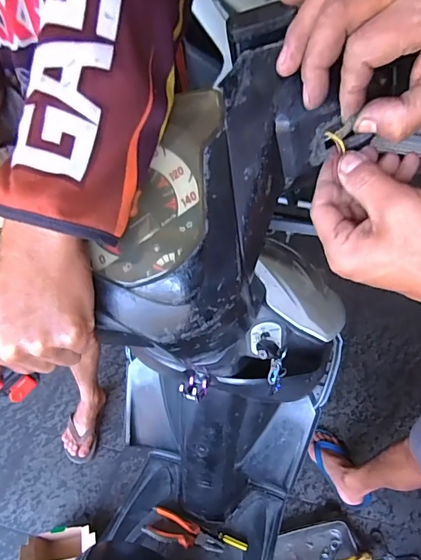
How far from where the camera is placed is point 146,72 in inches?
12.49

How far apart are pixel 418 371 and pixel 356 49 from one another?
127.2 cm

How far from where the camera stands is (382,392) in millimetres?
1280

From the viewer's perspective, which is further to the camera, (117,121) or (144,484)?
(144,484)

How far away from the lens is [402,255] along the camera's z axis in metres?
0.303

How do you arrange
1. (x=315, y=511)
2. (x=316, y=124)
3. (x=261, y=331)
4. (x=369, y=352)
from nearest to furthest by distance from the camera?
(x=316, y=124), (x=261, y=331), (x=315, y=511), (x=369, y=352)

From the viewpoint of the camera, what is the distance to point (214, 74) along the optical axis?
4.049 ft

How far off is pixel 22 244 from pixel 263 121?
184 mm

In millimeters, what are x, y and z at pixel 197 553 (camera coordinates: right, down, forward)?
(-26, 564, 736)

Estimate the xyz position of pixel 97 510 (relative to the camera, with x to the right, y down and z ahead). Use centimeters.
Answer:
(-31.2, 65.1, 103.7)

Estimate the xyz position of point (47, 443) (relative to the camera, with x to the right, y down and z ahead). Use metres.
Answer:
(-0.492, 0.515, 1.194)

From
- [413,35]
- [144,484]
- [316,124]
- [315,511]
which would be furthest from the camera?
[315,511]

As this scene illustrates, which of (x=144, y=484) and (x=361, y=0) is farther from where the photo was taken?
(x=144, y=484)

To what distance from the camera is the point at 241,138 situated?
0.339m

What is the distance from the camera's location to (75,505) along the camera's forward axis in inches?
41.44

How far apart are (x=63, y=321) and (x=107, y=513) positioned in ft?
3.273

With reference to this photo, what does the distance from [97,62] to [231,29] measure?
0.404 ft

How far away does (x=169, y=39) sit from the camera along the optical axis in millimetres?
336

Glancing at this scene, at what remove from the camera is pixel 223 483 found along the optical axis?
2.425 feet

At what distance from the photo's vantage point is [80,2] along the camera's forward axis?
303 mm

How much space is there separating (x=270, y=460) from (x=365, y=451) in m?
0.596

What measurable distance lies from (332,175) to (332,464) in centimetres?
94.9

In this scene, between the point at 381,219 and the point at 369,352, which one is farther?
the point at 369,352
